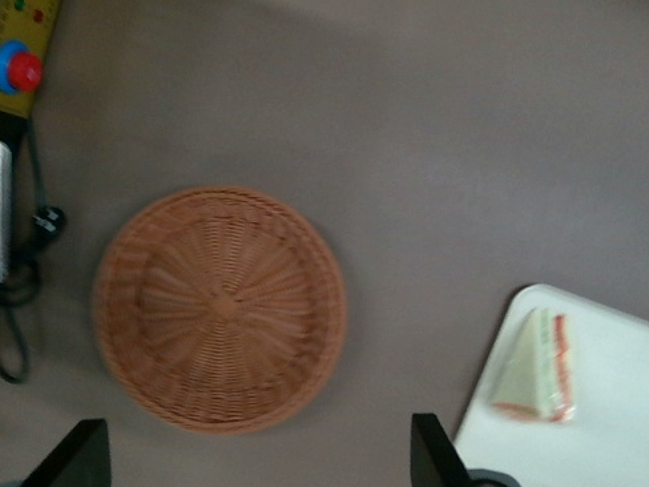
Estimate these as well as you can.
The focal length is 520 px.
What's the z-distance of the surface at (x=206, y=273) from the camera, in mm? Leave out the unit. 636
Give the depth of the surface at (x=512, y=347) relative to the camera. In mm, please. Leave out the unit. 649
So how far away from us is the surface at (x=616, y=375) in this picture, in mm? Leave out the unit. 650
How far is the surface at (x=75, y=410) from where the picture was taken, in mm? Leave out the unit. 665
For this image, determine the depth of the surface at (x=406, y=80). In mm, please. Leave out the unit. 631
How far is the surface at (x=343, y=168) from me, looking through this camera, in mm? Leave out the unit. 639
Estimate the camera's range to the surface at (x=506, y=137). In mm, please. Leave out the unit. 634
